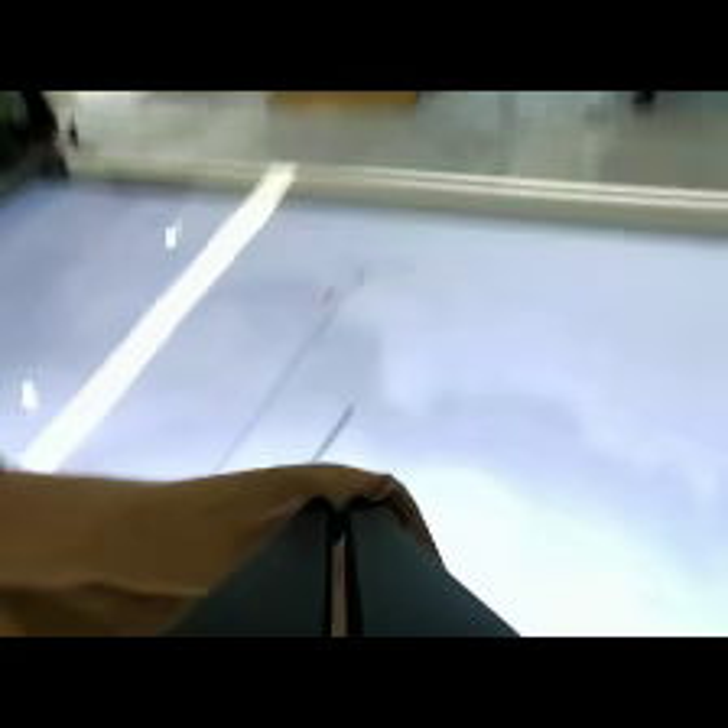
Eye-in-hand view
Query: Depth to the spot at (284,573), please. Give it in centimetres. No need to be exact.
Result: about 12 centimetres
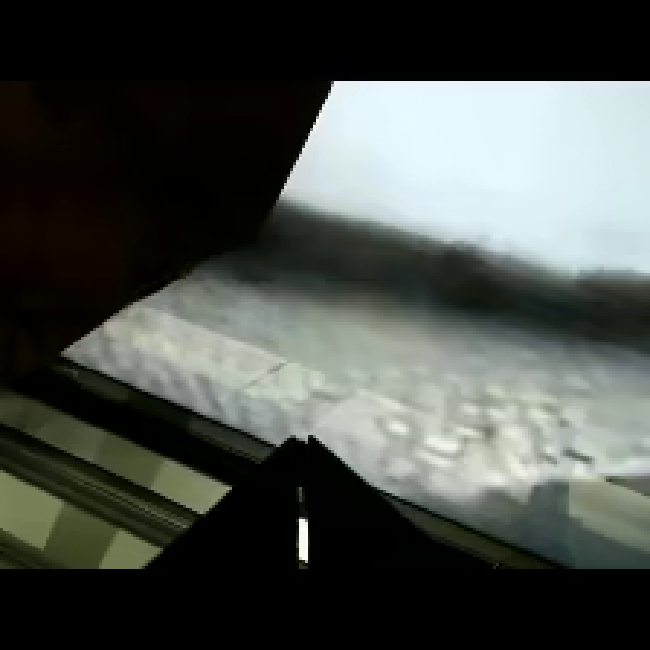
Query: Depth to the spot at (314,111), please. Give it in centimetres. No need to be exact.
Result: about 31 centimetres
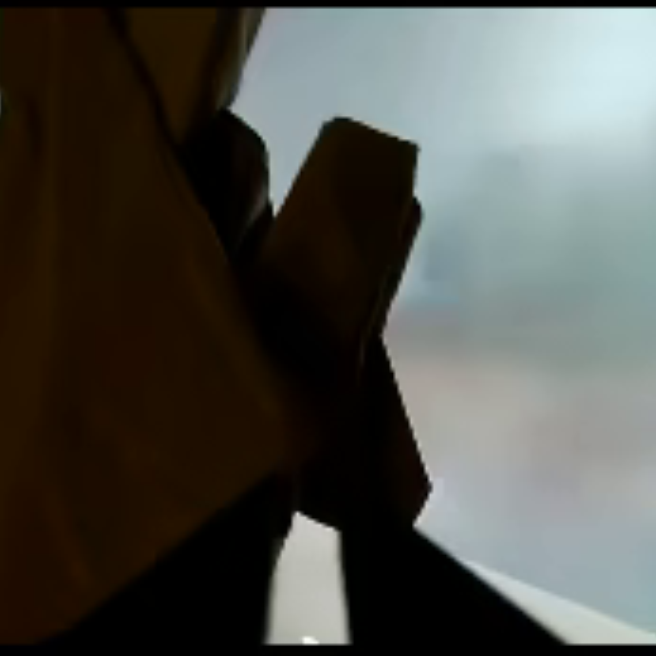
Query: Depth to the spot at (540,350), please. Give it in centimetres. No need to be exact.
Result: about 26 centimetres
